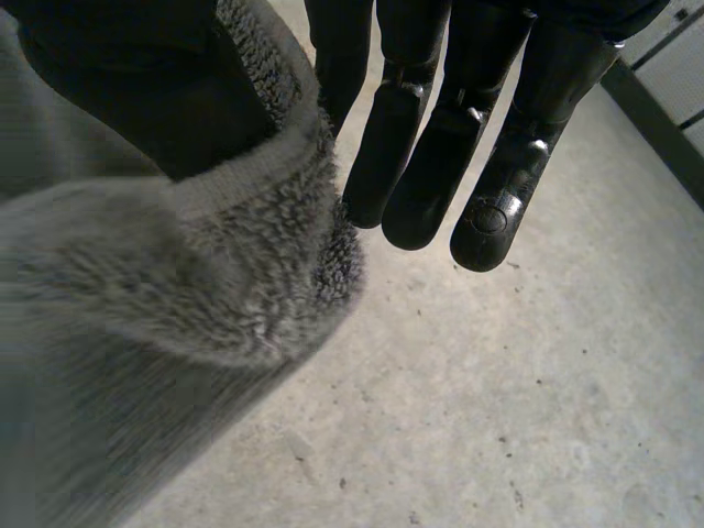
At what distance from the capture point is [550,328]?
2.542 feet

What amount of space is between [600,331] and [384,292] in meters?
0.450

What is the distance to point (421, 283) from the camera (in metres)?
0.713

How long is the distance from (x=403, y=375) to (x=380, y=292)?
0.428 feet

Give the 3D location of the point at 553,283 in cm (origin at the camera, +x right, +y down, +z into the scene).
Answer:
(39.2, 4.4, 82.3)

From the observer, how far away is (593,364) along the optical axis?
30.67 inches

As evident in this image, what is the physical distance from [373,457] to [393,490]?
0.048 m

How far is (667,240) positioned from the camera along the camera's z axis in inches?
39.87

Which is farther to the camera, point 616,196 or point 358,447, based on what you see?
point 616,196

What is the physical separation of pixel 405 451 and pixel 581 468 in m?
0.314

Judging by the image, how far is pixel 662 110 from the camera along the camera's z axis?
3.717ft

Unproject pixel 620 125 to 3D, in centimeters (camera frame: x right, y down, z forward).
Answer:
(72.3, -35.6, 113.7)

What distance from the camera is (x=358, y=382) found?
0.608 m

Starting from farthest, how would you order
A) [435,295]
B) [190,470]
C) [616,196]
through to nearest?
[616,196] > [435,295] > [190,470]

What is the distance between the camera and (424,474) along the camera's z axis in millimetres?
589

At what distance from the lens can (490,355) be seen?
2.314 feet

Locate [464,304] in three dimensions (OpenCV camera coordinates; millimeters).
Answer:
(195, 73, 727)

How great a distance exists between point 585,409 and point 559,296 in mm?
204

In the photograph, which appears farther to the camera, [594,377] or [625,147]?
[625,147]

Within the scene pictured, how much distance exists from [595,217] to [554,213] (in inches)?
4.80

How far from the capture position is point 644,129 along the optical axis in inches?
46.17

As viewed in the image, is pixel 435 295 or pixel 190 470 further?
pixel 435 295

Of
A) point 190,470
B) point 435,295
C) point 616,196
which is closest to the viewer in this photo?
point 190,470
